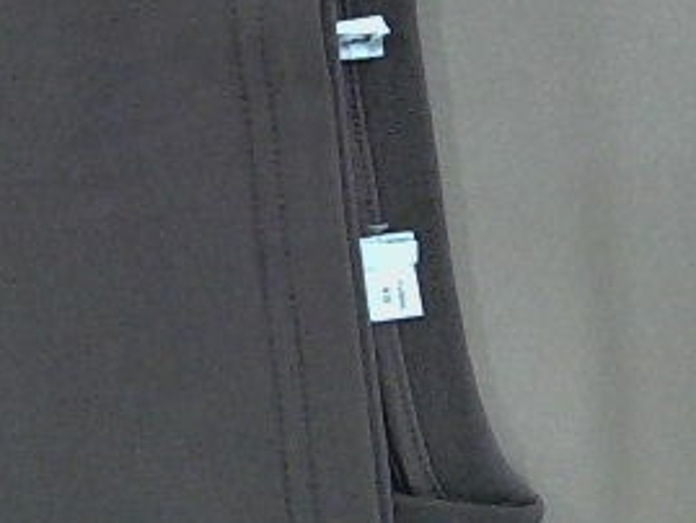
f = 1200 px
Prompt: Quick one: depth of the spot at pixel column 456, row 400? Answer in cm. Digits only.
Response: 27.9

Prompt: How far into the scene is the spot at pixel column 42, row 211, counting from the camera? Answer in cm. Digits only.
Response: 27.6

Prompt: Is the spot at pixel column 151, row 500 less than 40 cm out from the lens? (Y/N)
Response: Y

